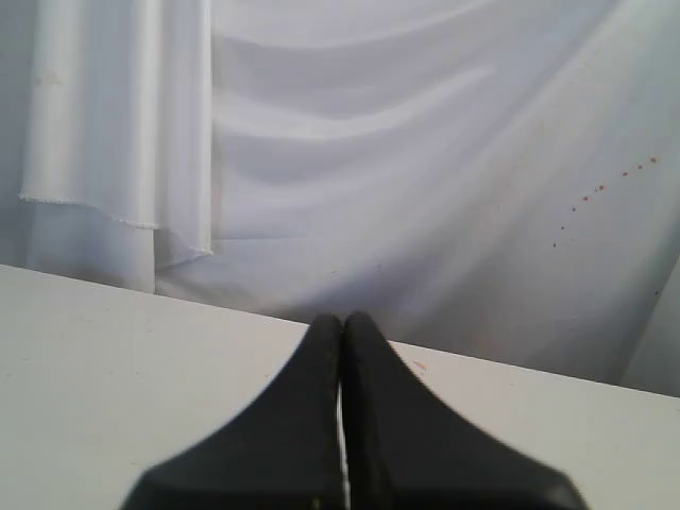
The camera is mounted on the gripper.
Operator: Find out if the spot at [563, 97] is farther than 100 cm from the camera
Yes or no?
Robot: No
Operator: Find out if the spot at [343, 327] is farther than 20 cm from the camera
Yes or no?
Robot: No
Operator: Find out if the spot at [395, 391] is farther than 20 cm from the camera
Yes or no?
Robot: No
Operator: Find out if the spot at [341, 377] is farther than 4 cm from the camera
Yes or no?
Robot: Yes
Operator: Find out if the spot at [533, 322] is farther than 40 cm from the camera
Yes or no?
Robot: Yes
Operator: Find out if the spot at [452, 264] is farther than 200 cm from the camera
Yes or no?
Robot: No
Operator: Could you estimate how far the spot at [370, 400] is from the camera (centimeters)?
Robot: 7.9 cm
